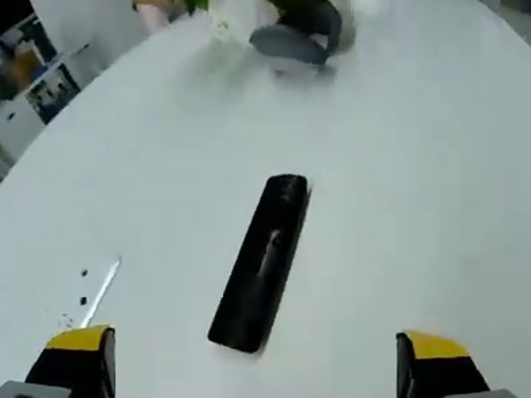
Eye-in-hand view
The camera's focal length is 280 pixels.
Query: Estimate the true distance between the white table near (460, 182) and the black remote control near (261, 261). (in millimetres)
Result: 192
Query: Can you estimate how wide the black remote control near (261, 261) actually is in millimetres?
Result: 41
Query: Let me know the depth of the white table near (460, 182). (in millimetres)
Result: 213
